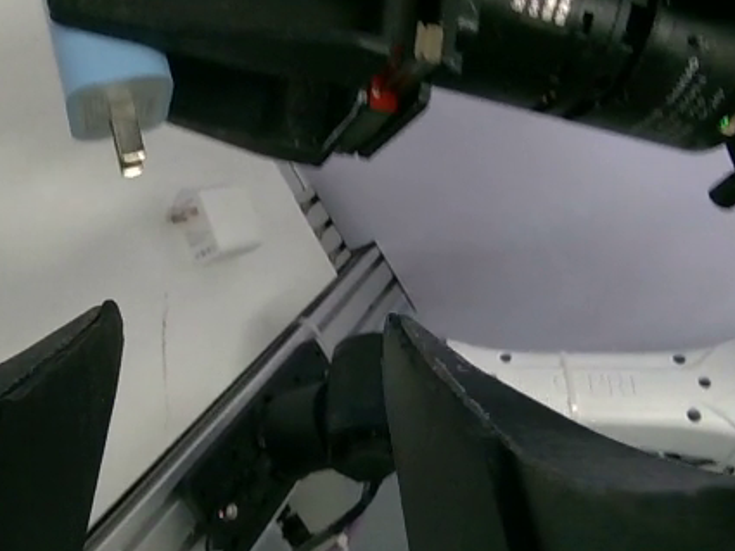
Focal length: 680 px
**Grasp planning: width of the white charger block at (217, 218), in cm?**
Around 6.8 cm across.

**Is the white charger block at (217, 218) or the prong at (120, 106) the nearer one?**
Closer: the prong

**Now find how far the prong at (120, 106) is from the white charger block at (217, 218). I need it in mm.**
Roughly 357 mm.

